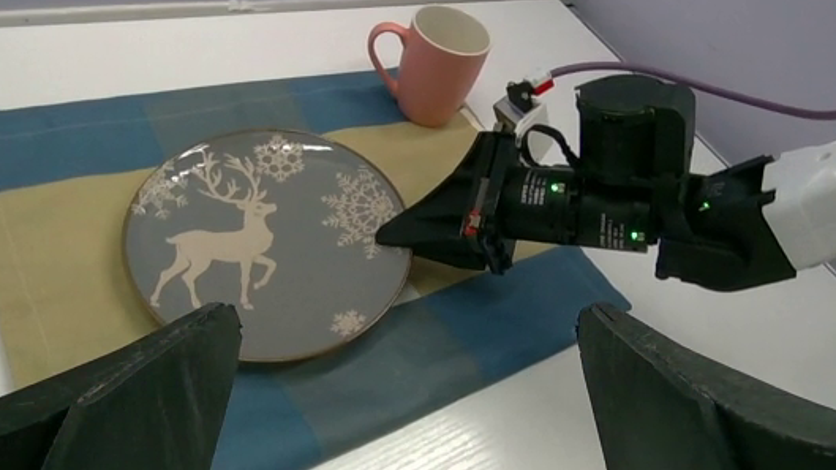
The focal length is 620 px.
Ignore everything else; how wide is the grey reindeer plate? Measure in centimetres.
Roughly 18.3 centimeters
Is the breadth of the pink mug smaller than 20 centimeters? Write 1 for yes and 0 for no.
1
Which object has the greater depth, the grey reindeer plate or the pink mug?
The pink mug
